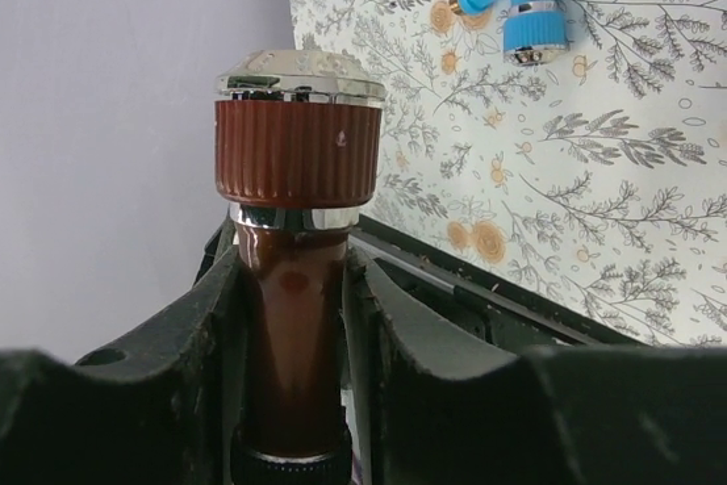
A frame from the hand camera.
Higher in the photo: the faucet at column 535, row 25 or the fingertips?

the faucet at column 535, row 25

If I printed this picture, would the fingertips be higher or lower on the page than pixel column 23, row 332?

higher

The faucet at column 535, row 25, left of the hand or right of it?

right

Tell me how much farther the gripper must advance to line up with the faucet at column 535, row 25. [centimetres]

20.7 centimetres

